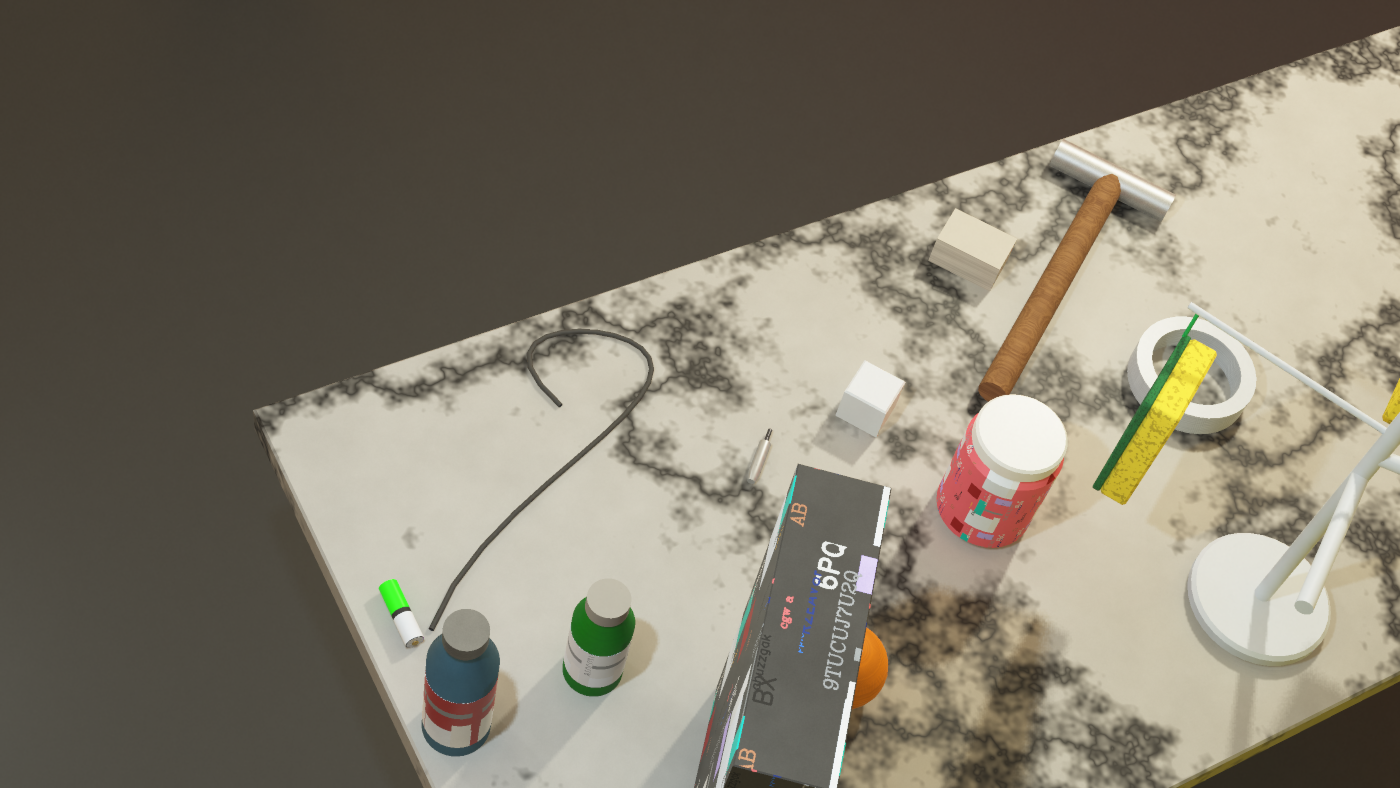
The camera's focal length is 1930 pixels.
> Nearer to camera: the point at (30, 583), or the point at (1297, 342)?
The point at (1297, 342)
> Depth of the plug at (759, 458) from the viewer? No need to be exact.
About 1.5 m
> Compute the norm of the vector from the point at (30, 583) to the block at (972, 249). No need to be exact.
About 1.1 m
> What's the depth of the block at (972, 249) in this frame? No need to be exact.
About 1.6 m
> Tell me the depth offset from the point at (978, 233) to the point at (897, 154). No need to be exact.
About 1.0 m
